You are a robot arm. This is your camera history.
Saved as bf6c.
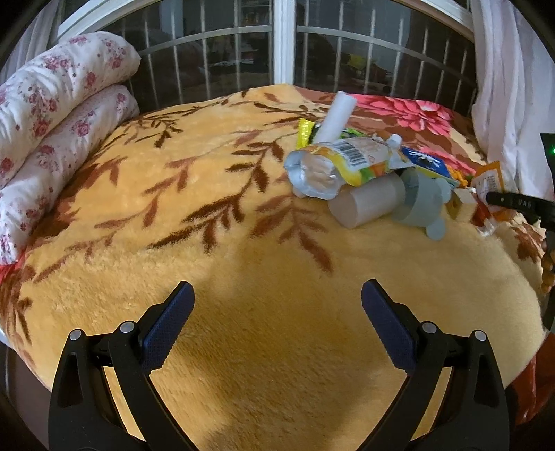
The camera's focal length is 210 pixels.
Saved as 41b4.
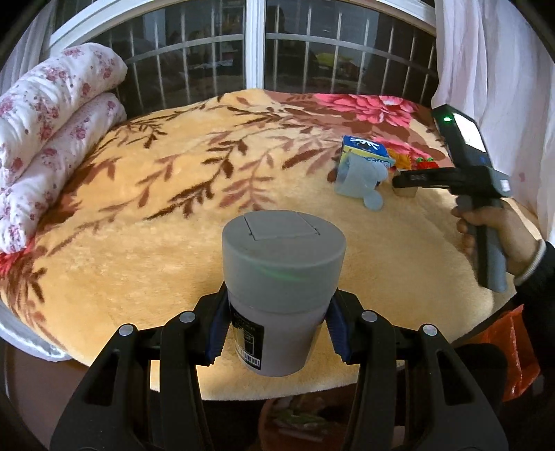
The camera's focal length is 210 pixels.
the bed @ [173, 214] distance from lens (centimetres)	24
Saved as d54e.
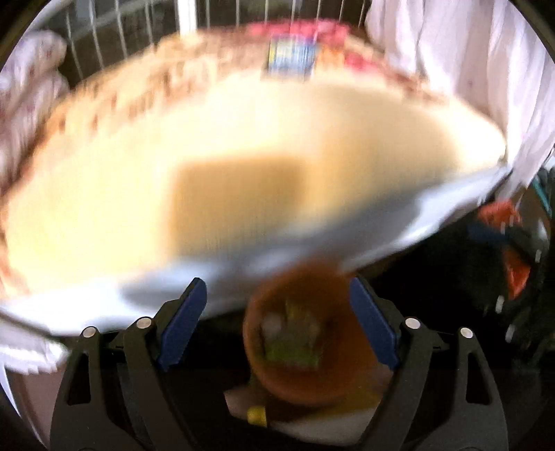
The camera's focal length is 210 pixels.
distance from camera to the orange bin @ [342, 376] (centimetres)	33
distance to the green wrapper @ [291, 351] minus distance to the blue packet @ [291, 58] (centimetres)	17
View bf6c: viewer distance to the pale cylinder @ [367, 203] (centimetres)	18
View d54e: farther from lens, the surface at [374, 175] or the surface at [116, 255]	surface at [374, 175]
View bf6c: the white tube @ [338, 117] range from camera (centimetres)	17
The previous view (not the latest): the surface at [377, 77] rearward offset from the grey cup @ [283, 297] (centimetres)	56
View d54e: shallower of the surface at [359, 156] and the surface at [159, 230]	surface at [159, 230]
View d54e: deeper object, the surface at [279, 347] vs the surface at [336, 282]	surface at [279, 347]
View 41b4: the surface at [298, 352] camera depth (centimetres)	9
